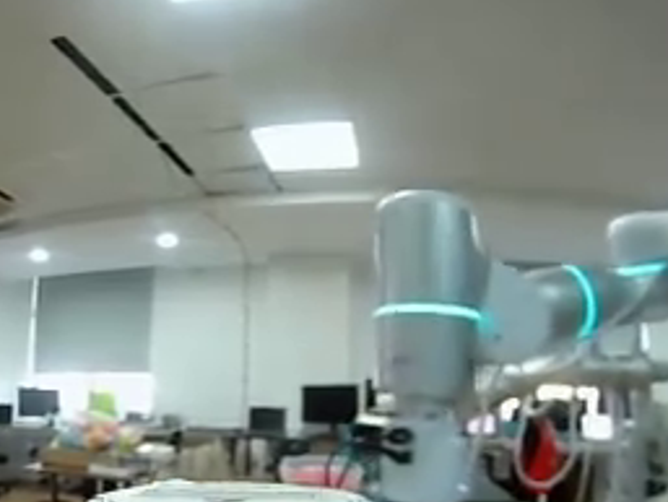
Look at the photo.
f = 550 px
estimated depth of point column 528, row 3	7 feet
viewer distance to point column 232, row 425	16 feet
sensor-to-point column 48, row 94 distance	9 feet
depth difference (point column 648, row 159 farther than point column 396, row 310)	9 feet
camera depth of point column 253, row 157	12 feet
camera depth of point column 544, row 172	12 feet
